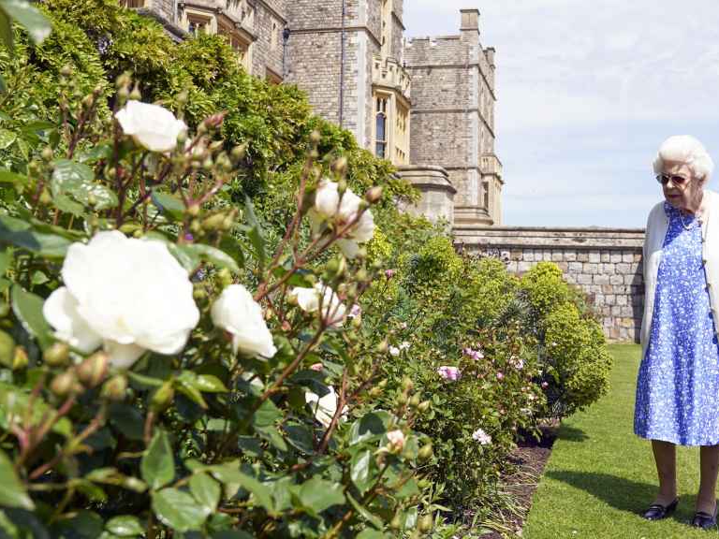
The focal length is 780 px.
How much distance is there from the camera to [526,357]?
5.97 meters

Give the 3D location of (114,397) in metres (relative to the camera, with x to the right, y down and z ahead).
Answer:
(-0.23, 0.12, 0.73)

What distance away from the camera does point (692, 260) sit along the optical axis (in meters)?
4.30

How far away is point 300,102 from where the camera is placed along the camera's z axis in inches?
367

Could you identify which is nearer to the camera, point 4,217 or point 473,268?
point 4,217

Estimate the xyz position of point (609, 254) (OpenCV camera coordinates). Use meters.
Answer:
(5.73, -0.35, 18.25)

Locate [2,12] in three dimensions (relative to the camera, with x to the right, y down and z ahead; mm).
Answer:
(-442, -319, 941)

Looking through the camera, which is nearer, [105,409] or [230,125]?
[105,409]

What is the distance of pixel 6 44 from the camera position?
39.8 inches

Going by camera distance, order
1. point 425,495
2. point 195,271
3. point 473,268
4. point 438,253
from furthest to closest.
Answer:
point 473,268 > point 438,253 > point 425,495 > point 195,271

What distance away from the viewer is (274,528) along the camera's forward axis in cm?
122

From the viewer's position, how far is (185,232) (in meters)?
1.20

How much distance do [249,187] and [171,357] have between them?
6.86m

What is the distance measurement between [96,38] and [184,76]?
86 centimetres

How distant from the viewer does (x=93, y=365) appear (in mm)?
722

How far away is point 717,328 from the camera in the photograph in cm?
420

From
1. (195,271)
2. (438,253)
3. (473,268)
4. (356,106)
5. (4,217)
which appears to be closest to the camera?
(4,217)

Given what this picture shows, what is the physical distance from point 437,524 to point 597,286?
15.7 metres

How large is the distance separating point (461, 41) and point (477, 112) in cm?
282

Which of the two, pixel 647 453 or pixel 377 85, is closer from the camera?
pixel 647 453

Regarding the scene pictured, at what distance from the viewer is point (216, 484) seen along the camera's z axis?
926mm

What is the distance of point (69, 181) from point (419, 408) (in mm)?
753

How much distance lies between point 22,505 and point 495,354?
4809 millimetres
